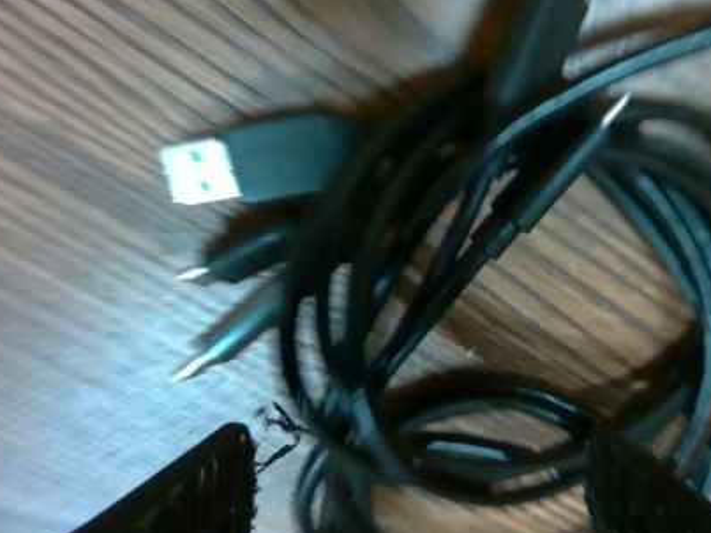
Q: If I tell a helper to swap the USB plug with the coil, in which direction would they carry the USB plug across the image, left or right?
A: right
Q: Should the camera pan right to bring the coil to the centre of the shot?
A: yes
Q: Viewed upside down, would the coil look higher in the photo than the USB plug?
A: yes
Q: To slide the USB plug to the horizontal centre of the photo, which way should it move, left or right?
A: right
